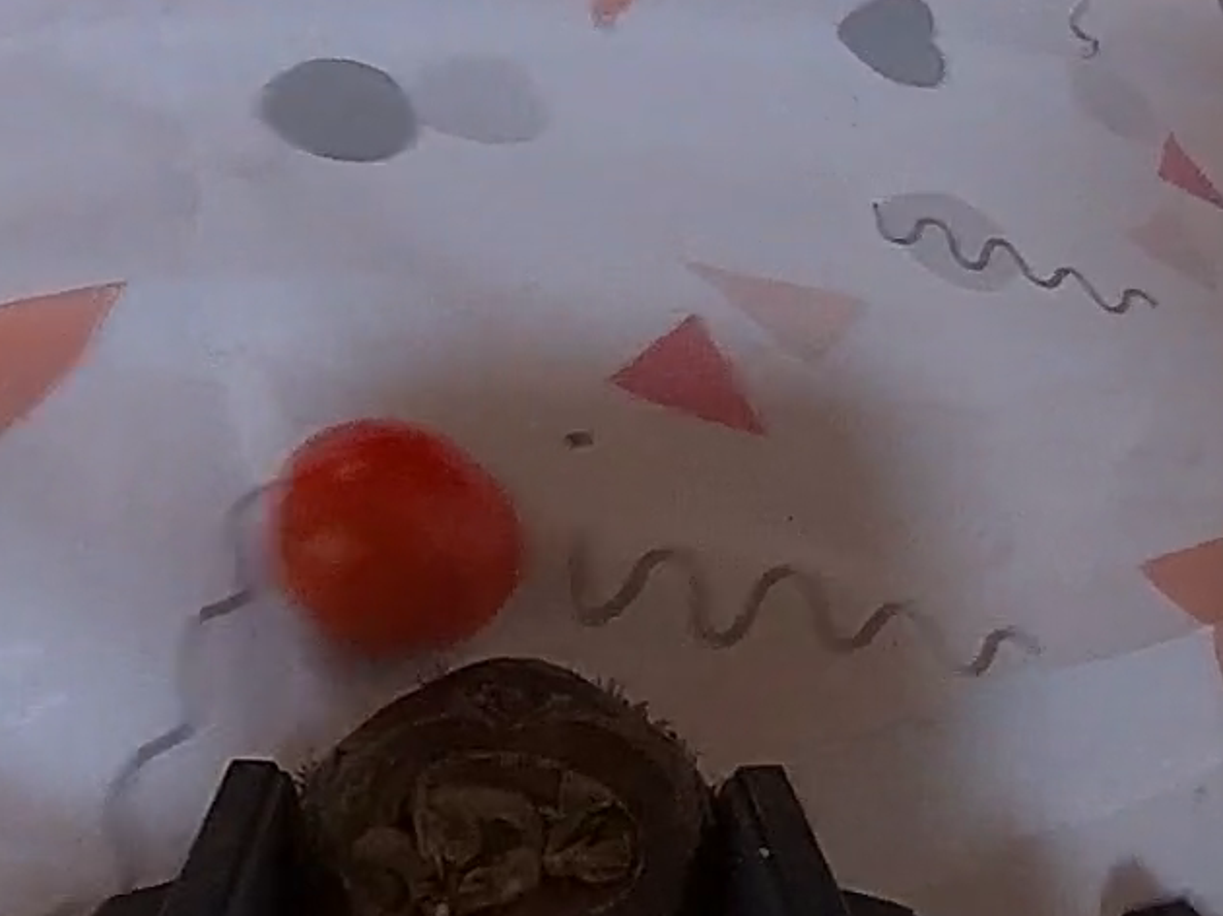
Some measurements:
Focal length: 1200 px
Is the strip of image to the left of the red tomato at (x=400, y=534) narrower than the strip to its right?
Answer:
Yes.
After a left-right mirror of this image, would the red tomato at (x=400, y=534) sit in the right or left half?
Answer:
Right.
If the photo is revealed on screen with an upward wipe, which of the red tomato at (x=400, y=534) or the dark brown round fruit at (x=503, y=883) shows up first?
Answer:
The dark brown round fruit.
